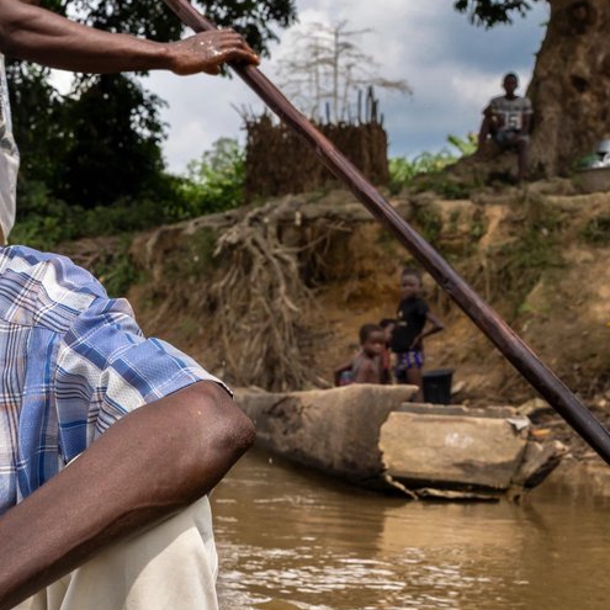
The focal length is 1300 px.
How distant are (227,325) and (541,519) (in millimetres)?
4562

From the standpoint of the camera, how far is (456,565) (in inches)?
182

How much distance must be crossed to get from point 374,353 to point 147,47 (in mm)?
6125

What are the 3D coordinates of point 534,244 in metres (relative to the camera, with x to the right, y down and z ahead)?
(1.64, -0.43, 9.74)

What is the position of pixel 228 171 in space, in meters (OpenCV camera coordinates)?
(-1.10, -1.88, 18.55)

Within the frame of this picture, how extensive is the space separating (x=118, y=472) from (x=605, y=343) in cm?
809

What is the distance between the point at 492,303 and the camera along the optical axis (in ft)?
31.2

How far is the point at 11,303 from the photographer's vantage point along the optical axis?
60.7 inches

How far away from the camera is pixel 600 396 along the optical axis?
8.61 metres

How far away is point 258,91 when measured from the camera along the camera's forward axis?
2944 millimetres

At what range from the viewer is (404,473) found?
620 cm

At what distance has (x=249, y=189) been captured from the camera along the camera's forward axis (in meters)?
12.1

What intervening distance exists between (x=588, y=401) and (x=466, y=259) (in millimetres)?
1680

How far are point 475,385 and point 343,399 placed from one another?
2.91 meters

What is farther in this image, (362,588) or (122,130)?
(122,130)

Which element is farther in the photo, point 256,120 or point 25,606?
point 256,120

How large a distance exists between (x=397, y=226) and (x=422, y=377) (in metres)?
5.69

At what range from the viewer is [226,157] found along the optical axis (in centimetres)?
1910

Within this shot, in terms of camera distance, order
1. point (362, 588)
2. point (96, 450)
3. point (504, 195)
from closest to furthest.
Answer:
point (96, 450)
point (362, 588)
point (504, 195)

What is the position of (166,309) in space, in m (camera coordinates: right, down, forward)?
(-1.14, 0.04, 10.69)

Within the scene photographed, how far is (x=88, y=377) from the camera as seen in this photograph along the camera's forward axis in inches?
56.9

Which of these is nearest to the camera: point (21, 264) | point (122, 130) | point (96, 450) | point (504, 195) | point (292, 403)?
point (96, 450)

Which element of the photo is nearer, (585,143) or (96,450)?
(96,450)
